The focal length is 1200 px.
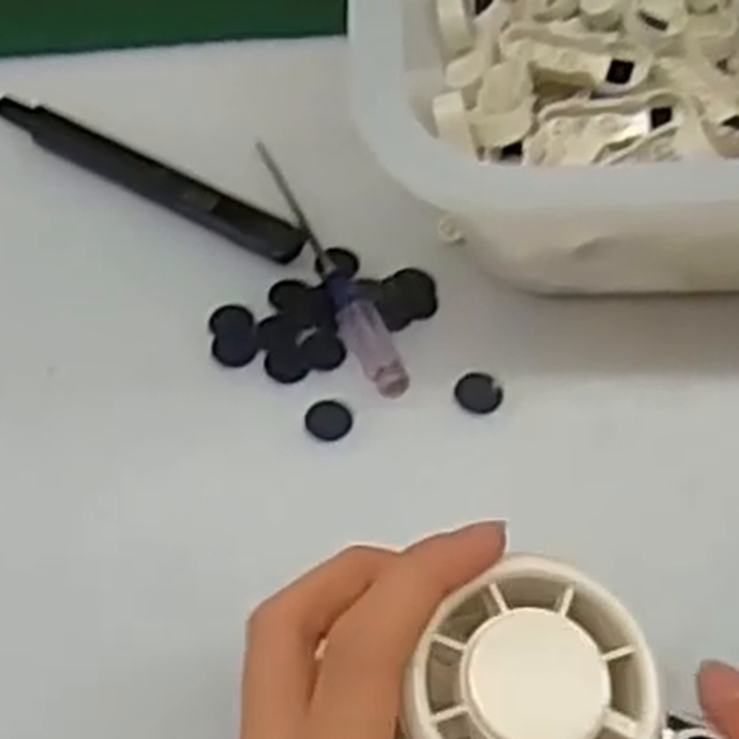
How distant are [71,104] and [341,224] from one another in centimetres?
11.6

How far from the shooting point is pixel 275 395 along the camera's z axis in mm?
381

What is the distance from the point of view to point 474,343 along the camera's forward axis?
390mm

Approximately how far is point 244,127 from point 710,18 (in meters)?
0.17

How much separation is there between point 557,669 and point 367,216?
0.677 ft

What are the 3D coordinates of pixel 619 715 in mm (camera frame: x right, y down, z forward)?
(53, 73, 252)

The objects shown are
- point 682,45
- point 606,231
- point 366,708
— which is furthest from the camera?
point 682,45

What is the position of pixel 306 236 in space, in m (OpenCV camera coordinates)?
(-0.021, -0.045, 0.410)

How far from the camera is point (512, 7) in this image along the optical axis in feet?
1.42

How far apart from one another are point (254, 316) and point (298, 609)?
146 mm

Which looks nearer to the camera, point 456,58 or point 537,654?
point 537,654

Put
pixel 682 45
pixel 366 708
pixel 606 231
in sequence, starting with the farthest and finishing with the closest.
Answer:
pixel 682 45 > pixel 606 231 > pixel 366 708

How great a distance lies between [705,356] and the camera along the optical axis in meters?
0.39

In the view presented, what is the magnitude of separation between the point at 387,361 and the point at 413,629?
0.439ft

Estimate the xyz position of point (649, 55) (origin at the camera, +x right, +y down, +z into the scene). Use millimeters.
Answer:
(93, -105, 410)

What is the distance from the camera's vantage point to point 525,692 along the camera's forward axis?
25.2 cm

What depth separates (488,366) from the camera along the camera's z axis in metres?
0.39

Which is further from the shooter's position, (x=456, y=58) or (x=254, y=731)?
(x=456, y=58)

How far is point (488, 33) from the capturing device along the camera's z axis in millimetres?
420

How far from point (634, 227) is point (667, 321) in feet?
0.16

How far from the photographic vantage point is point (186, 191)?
0.42m

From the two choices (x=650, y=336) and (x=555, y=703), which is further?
(x=650, y=336)

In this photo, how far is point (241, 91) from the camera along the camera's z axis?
1.512 feet
